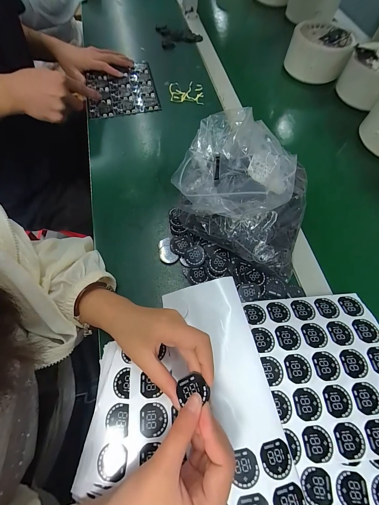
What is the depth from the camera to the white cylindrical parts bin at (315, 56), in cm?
53.1
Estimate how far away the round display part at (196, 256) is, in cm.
34.1
